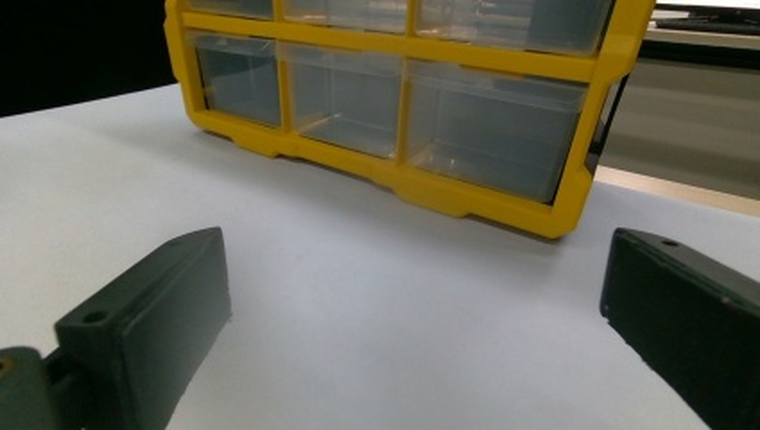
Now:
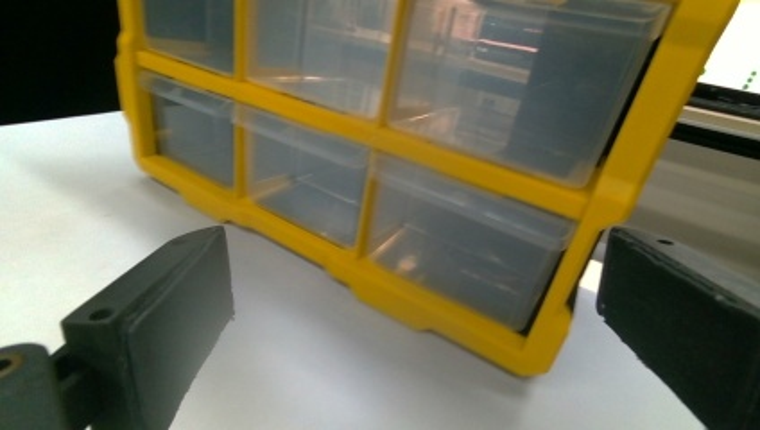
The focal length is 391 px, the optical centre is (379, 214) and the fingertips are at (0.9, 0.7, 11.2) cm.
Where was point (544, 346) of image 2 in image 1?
[569, 206]
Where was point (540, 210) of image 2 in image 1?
[555, 82]
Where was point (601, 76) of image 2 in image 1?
out of view
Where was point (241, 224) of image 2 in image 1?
[290, 155]
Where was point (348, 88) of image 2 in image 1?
[376, 9]
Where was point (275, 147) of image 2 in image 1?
[313, 82]
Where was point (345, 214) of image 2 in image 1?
[381, 137]
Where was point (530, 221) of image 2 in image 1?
[547, 92]
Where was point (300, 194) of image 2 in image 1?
[338, 127]
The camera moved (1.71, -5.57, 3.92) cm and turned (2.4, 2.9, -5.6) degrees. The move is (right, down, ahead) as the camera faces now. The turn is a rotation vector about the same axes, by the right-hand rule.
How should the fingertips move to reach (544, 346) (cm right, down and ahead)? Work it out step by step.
Same point in image 1: (569, 206)
Lens distortion: small
Corrected for the turn = (569, 206) rotated by (-2.4, -2.9, 5.6) degrees = (544, 240)
Parallax in y = 240 - 346 = -106 px
Pixels from centre = 240 - 214 = 26 px
Depth = (focal length * move down - pixels from centre * move ahead) / parallax = (391 * (-5.57) - 26 * 3.92) / (-106) = (-2177.87 - 101.92) / (-106) = -2279.79 / (-106) = 21.5 cm
Right of the camera = (x - centre x) * depth / focal length = (544 - 379) * 21.5 / 391 = 9.1 cm
Down from the camera = (y - centre y) * depth / focal length = (346 - 214) * 21.5 / 391 = 7.3 cm
Offset = (right, down, depth) - fingertips = (9.1, 7.3, 21.5) - (0.9, 0.7, 11.2) = (8.2, 6.6, 10.3) cm
Between the fingers? no
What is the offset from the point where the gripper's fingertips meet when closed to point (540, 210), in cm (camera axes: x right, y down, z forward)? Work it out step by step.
Same point in image 1: (555, 82)
Lens distortion: small
Corrected for the turn = (555, 82) rotated by (-2.4, -2.9, 5.6) degrees = (541, 119)
Parallax in y = 119 - 210 = -91 px
Pixels from centre = 119 - 214 = -95 px
Depth = (focal length * move down - pixels from centre * move ahead) / parallax = (391 * (-5.57) - (-95) * 3.92) / (-91) = (-2177.87 - (-372.4)) / (-91) = -1805.47 / (-91) = 19.8 cm
Right of the camera = (x - centre x) * depth / focal length = (540 - 379) * 19.8 / 391 = 8.2 cm
Down from the camera = (y - centre y) * depth / focal length = (210 - 214) * 19.8 / 391 = -0.2 cm
Offset = (right, down, depth) - fingertips = (8.2, -0.2, 19.8) - (0.9, 0.7, 11.2) = (7.3, -0.9, 8.6) cm
Between the fingers? no
